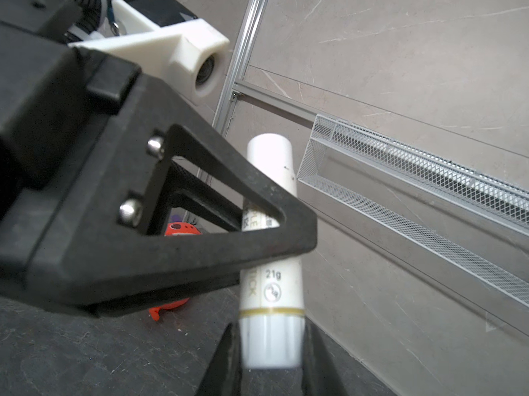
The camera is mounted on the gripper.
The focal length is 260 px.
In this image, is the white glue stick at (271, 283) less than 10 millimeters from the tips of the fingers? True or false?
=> false
